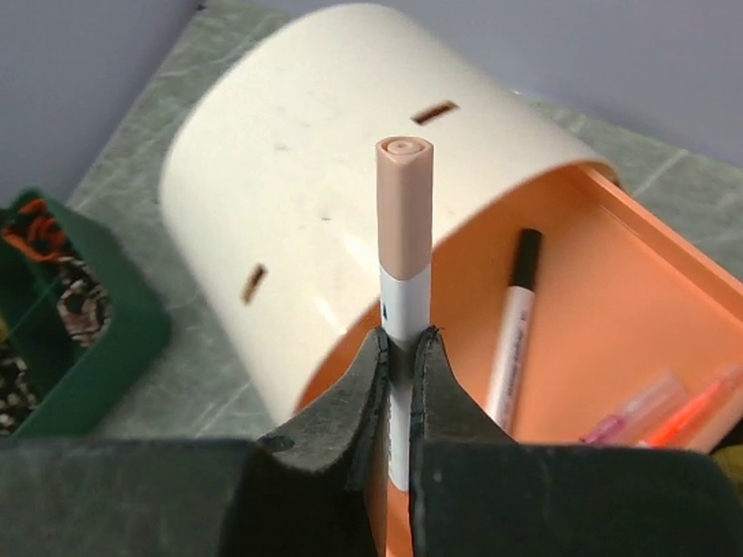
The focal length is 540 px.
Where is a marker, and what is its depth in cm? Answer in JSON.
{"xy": [404, 174], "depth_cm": 10.9}
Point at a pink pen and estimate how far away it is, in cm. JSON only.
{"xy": [665, 396], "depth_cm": 23.7}
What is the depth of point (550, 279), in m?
0.270
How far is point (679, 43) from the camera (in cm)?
35.7
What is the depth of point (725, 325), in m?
0.239
